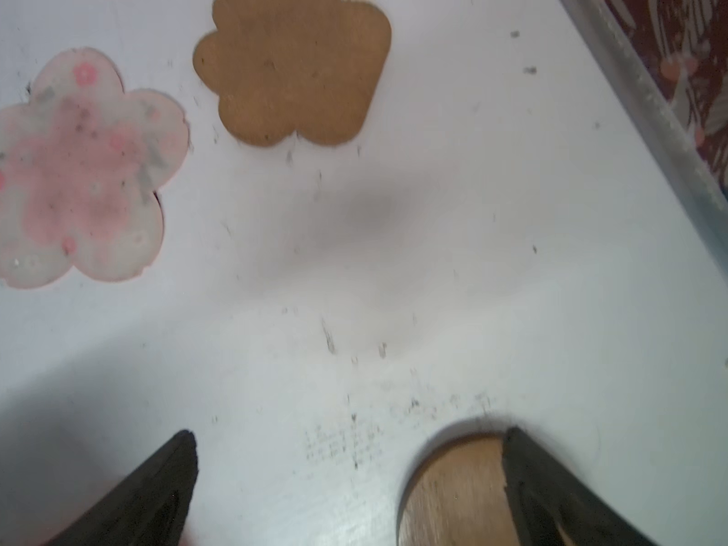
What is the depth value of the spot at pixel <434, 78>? approx. 0.196 meters
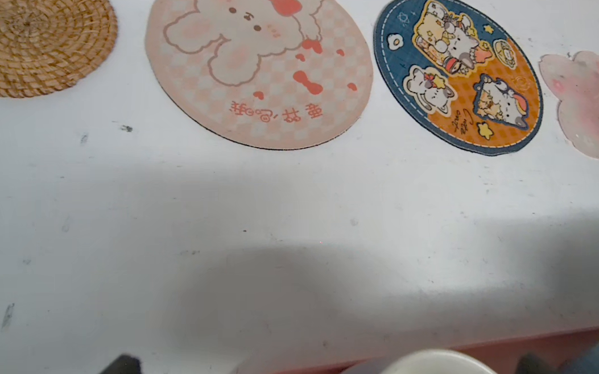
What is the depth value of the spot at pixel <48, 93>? approx. 0.245 meters
